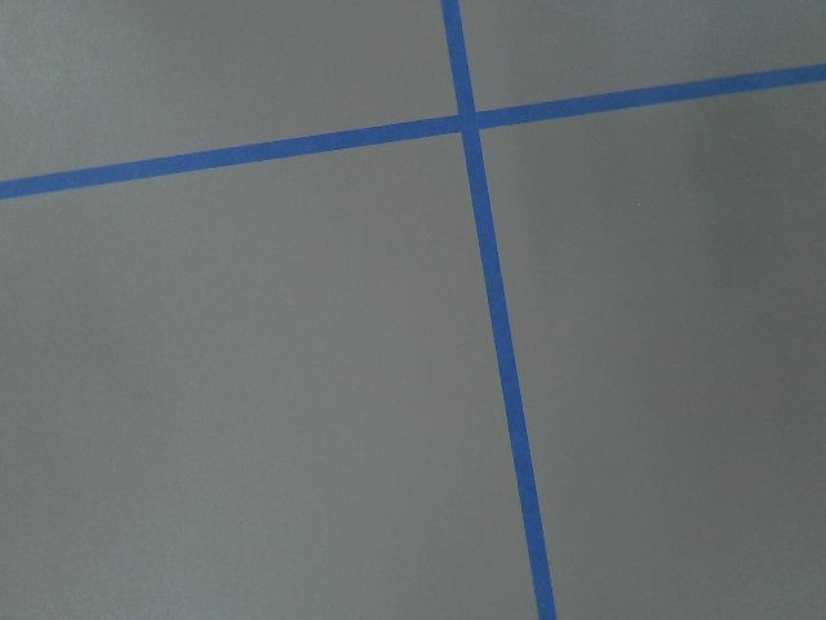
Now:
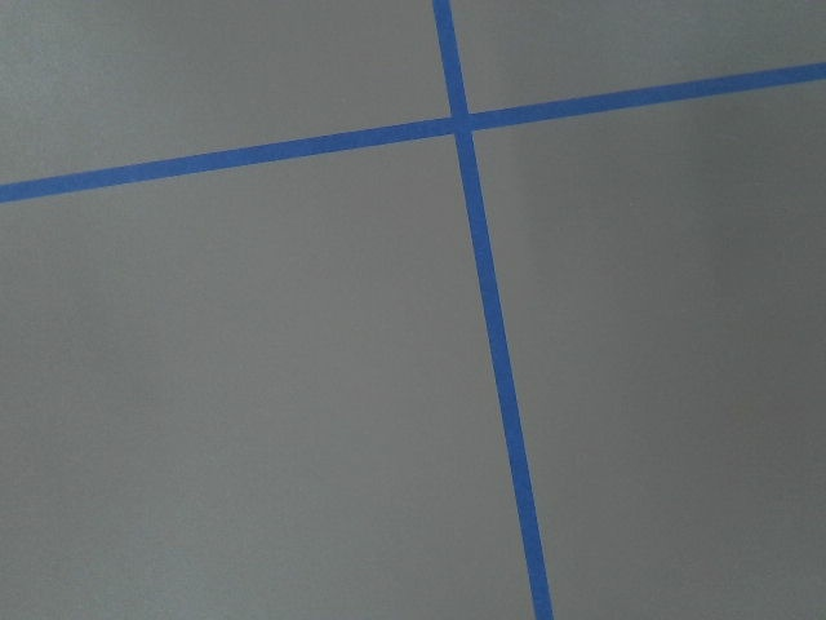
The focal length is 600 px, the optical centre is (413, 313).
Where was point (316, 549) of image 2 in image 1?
[319, 551]
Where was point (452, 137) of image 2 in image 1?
[459, 135]
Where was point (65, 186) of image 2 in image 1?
[67, 182]
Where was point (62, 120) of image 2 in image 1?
[64, 116]
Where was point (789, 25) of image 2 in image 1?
[799, 24]
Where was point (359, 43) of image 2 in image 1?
[365, 39]
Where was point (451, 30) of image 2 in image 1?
[458, 27]
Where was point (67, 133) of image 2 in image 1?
[69, 129]
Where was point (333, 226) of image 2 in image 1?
[338, 225]
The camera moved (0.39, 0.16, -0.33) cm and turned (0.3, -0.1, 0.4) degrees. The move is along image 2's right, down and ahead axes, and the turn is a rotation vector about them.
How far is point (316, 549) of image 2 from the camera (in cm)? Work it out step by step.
Match in image 1: (319, 551)
Lens distortion: small
Corrected for the turn = (319, 551) rotated by (-0.3, 0.1, -0.4) degrees = (322, 555)
Parallax in x = 322 − 316 = 6 px, too small to triangulate
Depth ≈ 33.8 cm
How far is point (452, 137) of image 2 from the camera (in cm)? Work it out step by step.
Match in image 1: (459, 135)
Lens distortion: small
Corrected for the turn = (459, 135) rotated by (-0.3, 0.1, -0.4) degrees = (459, 138)
Parallax in x = 459 − 452 = 7 px, too small to triangulate
Depth ≈ 34.7 cm
